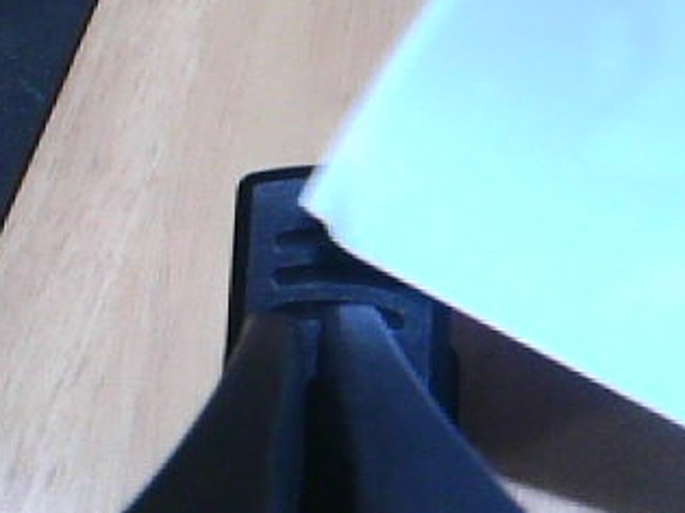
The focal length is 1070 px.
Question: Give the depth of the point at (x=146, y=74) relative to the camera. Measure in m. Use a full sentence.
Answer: From the viewpoint of this photo, the point at (x=146, y=74) is 0.285m away.

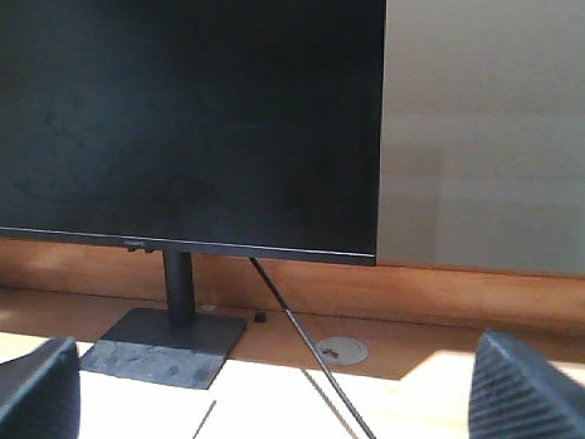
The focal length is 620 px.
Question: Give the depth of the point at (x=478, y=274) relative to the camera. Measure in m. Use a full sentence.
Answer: From the viewpoint of this photo, the point at (x=478, y=274) is 0.788m away.

